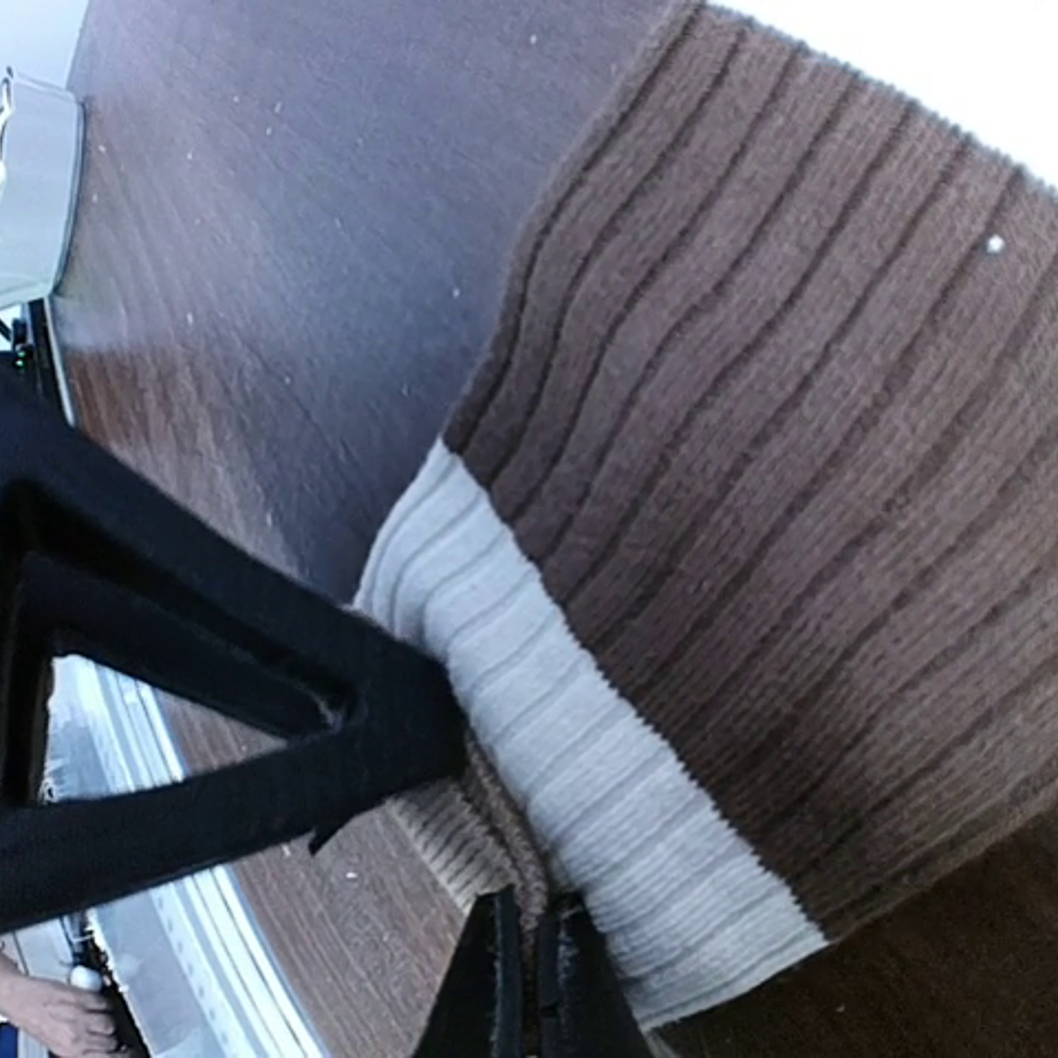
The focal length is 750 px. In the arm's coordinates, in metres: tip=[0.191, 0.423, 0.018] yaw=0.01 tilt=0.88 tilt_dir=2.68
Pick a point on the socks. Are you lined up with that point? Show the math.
Socks: pixel (862, 554)
Spot straight below the gripper: (539, 920)
Offset right in the image: about 0.042 m
Offset up in the image: about 0.053 m
Image right, in the arm's axes = (cos(yaw), sin(yaw)) = (cos(0.01), sin(0.01)) = (1.000, 0.010)
Image up, in the arm's axes = (-sin(yaw), cos(yaw)) = (-0.010, 1.000)
Move = offset right * image right + offset up * image up = 0.042 * (1.000, 0.010) + 0.053 * (-0.010, 1.000) = (0.041, 0.053) m
Target = tip + move = (0.191, 0.423) + (0.041, 0.053) = (0.232, 0.476) m
Distance to move = sqrt(0.041^2 + 0.053^2) = 0.067 m
Lined up (within 0.02 m)? 0.067 >= 0.02, so no
